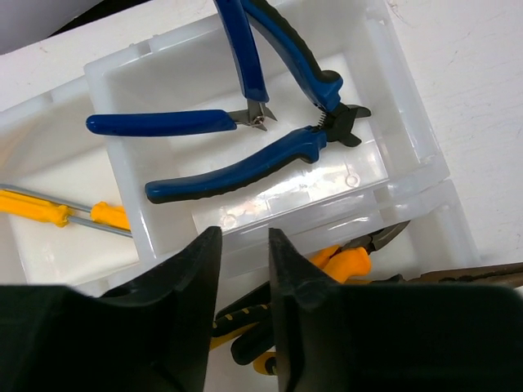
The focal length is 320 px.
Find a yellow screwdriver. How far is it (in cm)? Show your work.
Pixel: (35, 206)
Opposite edges: (62, 226), (67, 201)
Size in pixels = √((67 − 62)² + (226 − 201)²) = 25 px
Real size ≈ 2.0 cm
Distance = focal length × real size ÷ size in pixels = 320 × 2.0 ÷ 25 = 25.6 cm
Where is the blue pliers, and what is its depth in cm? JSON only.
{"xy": [304, 143], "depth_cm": 18.9}
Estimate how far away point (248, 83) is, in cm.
16.8
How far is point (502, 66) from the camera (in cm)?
21.8
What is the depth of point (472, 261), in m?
0.178
